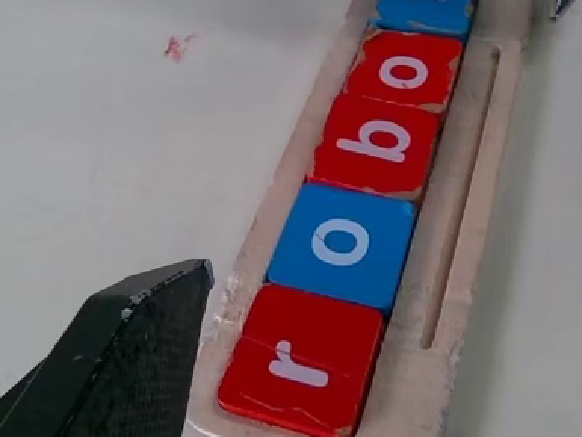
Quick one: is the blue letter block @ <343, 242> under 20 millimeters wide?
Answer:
No.
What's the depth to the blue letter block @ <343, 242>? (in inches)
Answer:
6 inches.
